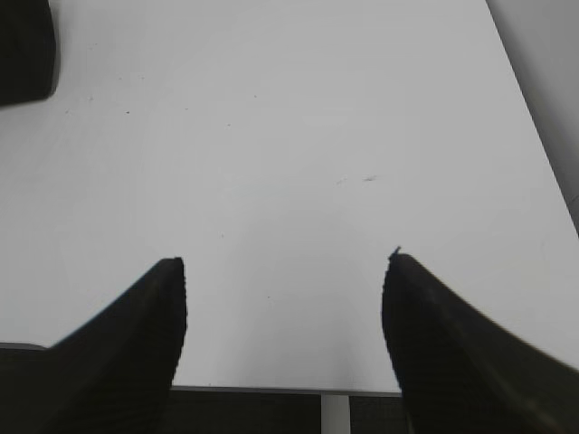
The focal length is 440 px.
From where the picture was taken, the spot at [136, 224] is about 34.9 centimeters away.
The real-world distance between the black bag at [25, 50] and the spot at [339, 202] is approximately 29.6 centimeters.
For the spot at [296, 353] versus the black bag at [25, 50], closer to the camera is the spot at [296, 353].
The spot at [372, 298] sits 32.0 centimeters from the camera.
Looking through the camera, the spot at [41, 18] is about 39.2 centimeters away.
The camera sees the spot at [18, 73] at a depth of 39.2 centimeters.
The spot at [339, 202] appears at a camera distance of 36.5 centimeters.
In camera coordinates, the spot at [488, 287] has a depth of 32.8 centimeters.
